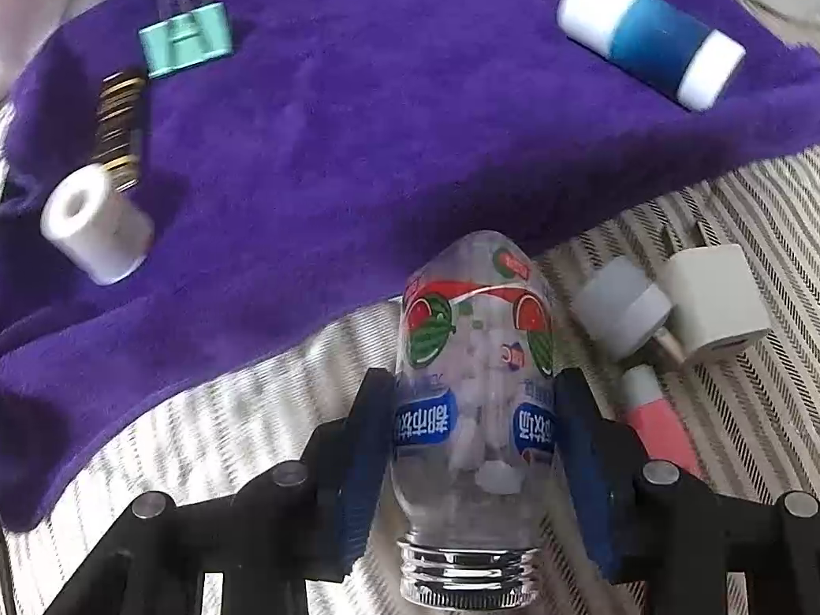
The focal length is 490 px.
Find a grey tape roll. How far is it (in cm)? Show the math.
Pixel: (620, 314)
Edge pixels: (590, 277), (649, 339)
Span in the image = sqrt((649 - 590)**2 + (339 - 277)**2) = 86 px
Real span ~ 2.3 cm
Distance from the camera = focal length * real span / span in the image = 490 * 2.3 / 86 = 13.1 cm
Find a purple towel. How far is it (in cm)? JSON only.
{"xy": [340, 106], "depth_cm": 17.8}
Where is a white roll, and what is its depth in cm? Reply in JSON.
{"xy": [95, 224], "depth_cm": 11.8}
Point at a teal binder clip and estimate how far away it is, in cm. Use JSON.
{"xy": [186, 39], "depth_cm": 18.3}
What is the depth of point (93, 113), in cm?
17.3
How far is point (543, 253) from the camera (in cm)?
15.4
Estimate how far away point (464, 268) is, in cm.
10.5
